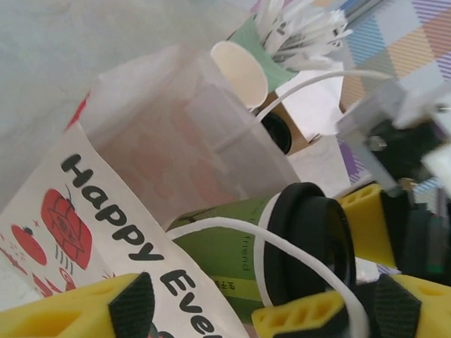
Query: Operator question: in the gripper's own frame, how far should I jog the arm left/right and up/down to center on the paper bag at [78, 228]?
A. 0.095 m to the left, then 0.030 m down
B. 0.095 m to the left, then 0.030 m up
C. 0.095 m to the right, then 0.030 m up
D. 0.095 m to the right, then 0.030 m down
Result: A. 0.095 m to the left, then 0.030 m down
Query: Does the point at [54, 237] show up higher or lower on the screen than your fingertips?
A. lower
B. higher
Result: B. higher
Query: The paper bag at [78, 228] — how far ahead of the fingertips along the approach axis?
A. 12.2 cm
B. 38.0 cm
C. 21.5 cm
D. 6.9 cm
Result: D. 6.9 cm
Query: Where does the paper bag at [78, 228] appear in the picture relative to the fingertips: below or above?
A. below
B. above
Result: B. above
